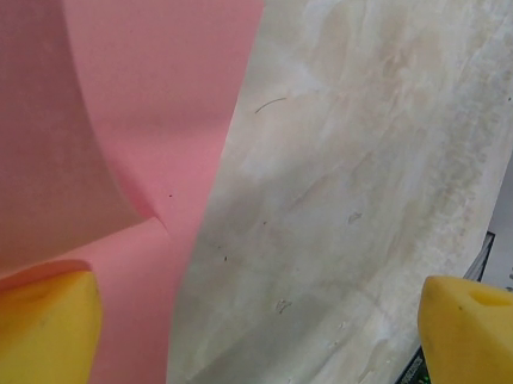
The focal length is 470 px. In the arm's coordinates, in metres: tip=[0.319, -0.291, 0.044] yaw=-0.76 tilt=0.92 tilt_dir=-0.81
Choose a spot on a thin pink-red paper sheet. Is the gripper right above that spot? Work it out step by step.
Thin pink-red paper sheet: at (63, 64)
Going straight down, the gripper lands at: (167, 241)
Gap right in the picture ≈ -0.015 m
Gap up in the picture ≈ 0.048 m
Picture right, in the arm's axes = (cos(yaw), sin(yaw)) = (cos(-0.76), sin(-0.76)) = (0.725, -0.689)
Picture up, in the arm's axes = (-sin(yaw), cos(yaw)) = (0.689, 0.725)
Move = gap right × picture right + gap up × picture up = -0.015 × (0.725, -0.689) + 0.048 × (0.689, 0.725) = (0.022, 0.045) m
Target = tip + move = (0.319, -0.291) + (0.022, 0.045) = (0.341, -0.246) m
Length of the move = √(0.022² + 0.045²) = 0.050 m
Lined up (within 0.02 m)? 0.050 ≥ 0.02, so no
